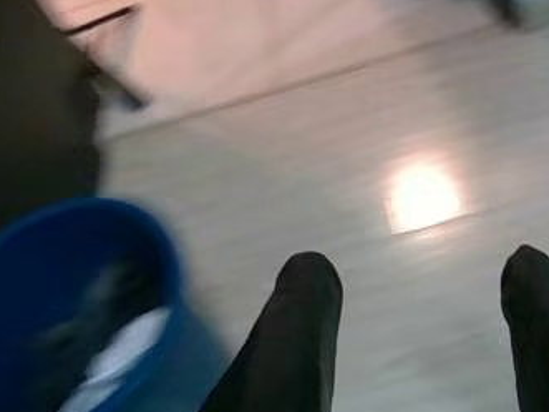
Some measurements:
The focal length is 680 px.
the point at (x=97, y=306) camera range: 846 mm
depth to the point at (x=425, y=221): 931 mm
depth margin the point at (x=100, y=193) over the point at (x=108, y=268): 265 mm
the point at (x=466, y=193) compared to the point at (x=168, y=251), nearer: the point at (x=168, y=251)
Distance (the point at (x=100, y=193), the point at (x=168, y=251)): 460 mm
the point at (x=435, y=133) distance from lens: 1019 mm
